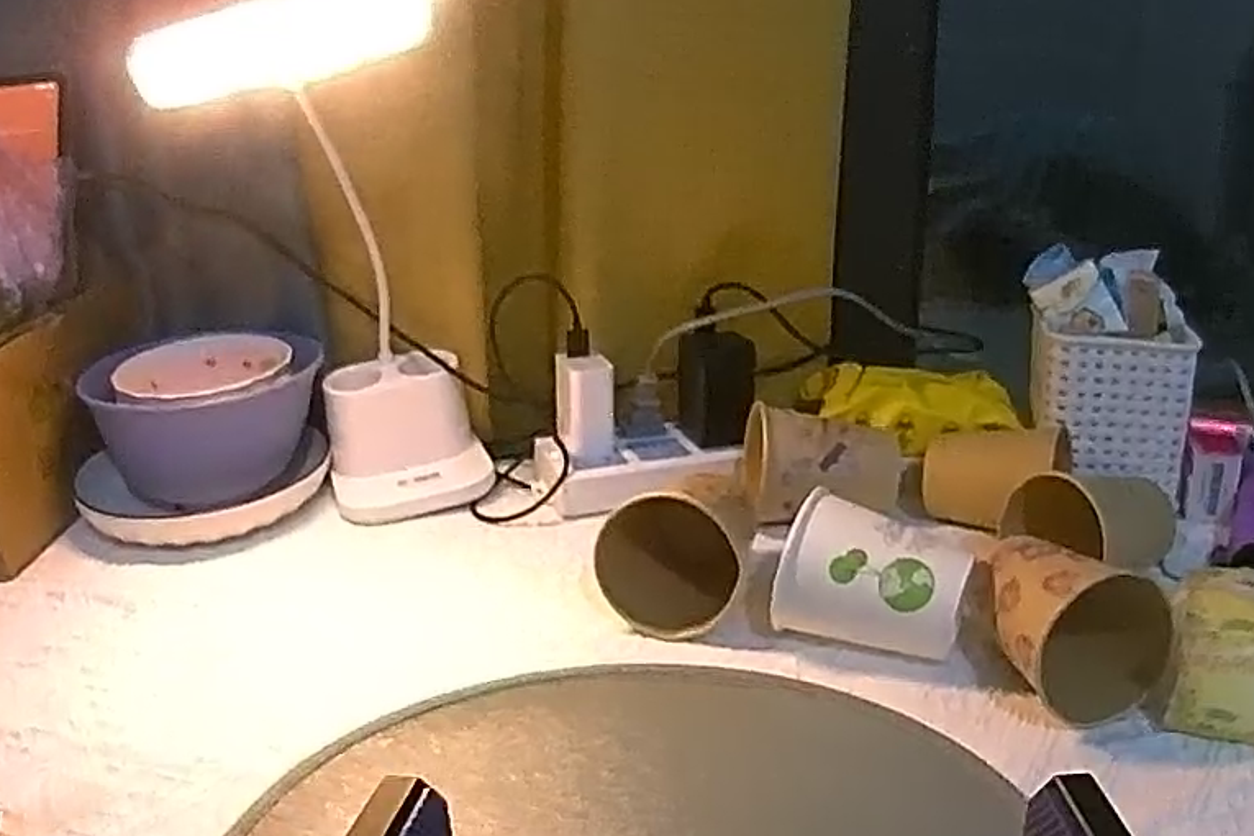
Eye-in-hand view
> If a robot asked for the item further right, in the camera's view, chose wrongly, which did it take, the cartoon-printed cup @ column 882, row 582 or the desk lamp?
the desk lamp
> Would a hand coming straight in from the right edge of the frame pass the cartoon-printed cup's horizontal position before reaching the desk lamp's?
yes
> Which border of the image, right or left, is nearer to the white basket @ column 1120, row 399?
right
